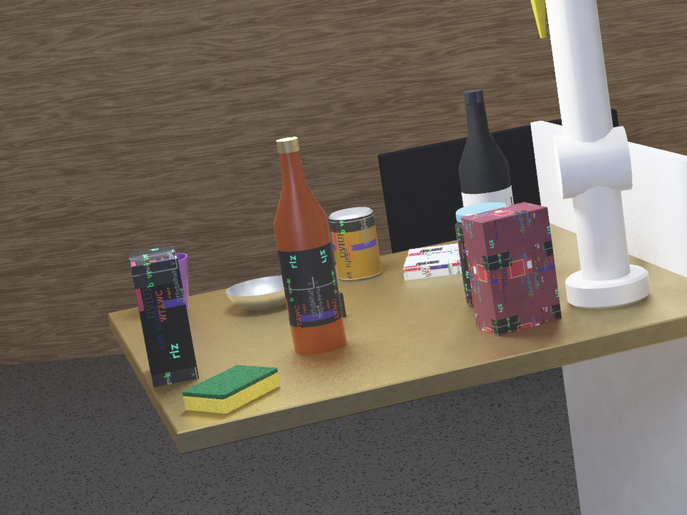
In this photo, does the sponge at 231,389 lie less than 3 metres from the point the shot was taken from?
yes
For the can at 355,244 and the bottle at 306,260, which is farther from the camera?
the can
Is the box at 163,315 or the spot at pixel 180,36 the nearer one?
the box at 163,315
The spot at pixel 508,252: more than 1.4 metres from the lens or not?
yes
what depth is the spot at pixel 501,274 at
around 2.20 metres
